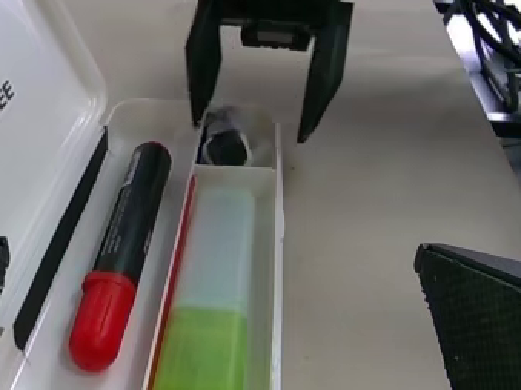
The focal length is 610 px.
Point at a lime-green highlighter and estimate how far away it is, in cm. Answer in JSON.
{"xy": [199, 386], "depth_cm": 17.1}
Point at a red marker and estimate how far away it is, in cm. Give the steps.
Position in the image: (109, 283)
Opposite edges: (98, 250), (143, 262)
Apparent span = √((143 − 98)² + (262 − 250)²) = 47 px
Real span ≈ 1.6 cm
Distance = focal length × real span / apparent span = 610 × 1.6 / 47 = 20.8 cm
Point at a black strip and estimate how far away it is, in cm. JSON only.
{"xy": [39, 290], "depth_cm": 20.8}
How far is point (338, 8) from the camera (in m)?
0.277
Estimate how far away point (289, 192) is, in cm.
26.2
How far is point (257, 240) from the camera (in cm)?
23.3
